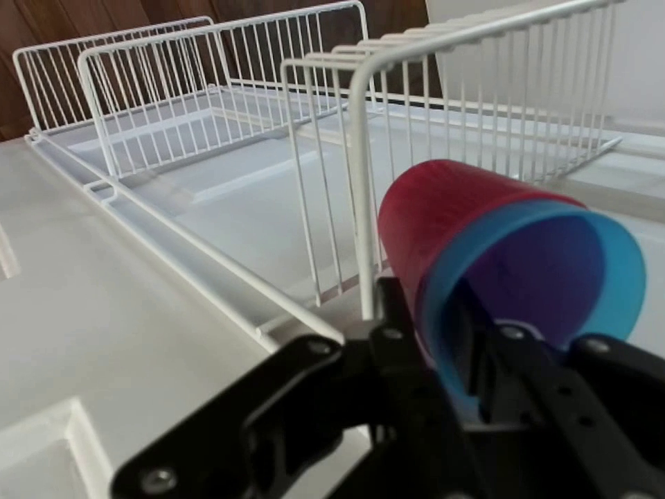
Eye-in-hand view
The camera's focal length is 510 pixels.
* **depth to pixel [185, 235] (centimeters):** 40
* **camera proximity pixel [291, 161] vs pixel [653, 283]:** pixel [653, 283]
* **pixel [6, 172] to pixel [330, 463] depth separation (centimeters):** 49
* **estimated depth of pixel [86, 394] (centimeters):** 26
